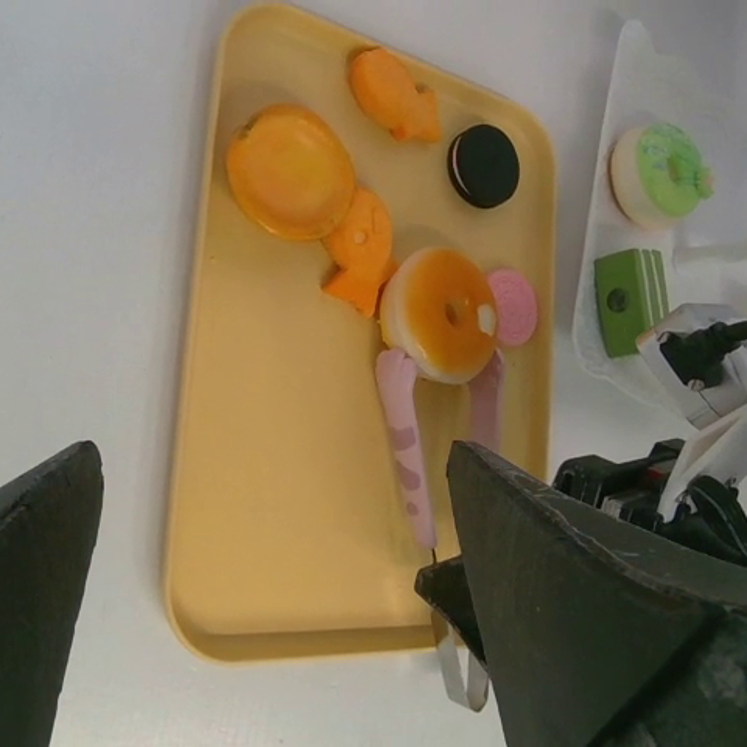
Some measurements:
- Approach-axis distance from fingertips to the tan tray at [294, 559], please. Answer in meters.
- 0.053 m
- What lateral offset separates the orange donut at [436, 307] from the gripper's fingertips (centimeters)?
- 7.9 cm to the right
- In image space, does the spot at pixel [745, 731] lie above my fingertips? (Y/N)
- N
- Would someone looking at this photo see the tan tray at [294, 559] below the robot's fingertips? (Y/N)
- Y
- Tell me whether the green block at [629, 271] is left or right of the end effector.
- Right
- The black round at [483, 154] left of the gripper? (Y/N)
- N
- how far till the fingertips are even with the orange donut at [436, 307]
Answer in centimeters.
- 15.6 cm
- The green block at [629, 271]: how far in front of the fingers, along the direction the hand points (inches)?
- 9.0 in
